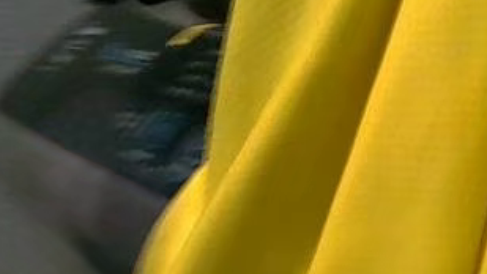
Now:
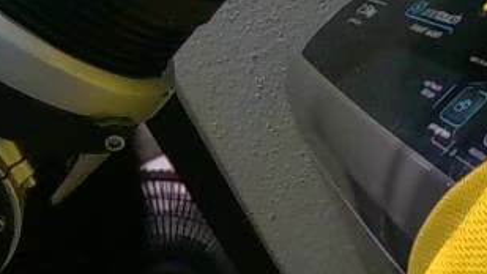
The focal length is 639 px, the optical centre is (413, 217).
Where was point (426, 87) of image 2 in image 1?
[125, 119]
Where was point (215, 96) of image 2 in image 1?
out of view
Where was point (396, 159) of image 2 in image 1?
[100, 188]
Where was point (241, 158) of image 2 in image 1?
out of view
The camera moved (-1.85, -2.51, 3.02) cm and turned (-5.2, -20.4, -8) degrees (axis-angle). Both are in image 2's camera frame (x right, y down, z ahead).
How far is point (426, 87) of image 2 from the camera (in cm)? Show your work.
Match in image 1: (125, 119)
Lens distortion: small
With the camera's turn undone = (125, 119) rotated by (5.2, 20.4, 8) degrees = (385, 48)
Parallax in x = 385 - 426 = -41 px
Pixels from centre = 385 - 413 = -28 px
Depth = (focal length × move right - pixels from centre × move ahead) / parallax = (639 × (-1.85) - (-28) × 3.02) / (-41) = (-1182.15 - (-84.56)) / (-41) = -1097.59 / (-41) = 26.8 cm
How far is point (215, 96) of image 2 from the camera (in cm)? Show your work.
Match in image 1: out of view, so can't triangulate
Depth ≈ 51.5 cm
